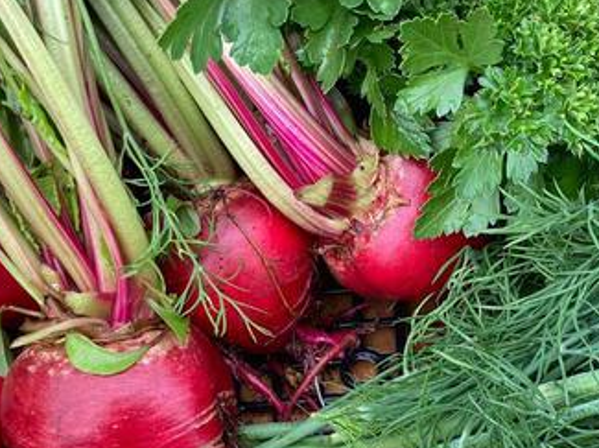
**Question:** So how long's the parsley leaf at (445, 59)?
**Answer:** 0.040 metres

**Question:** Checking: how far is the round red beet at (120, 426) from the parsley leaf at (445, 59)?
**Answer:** 0.166 metres

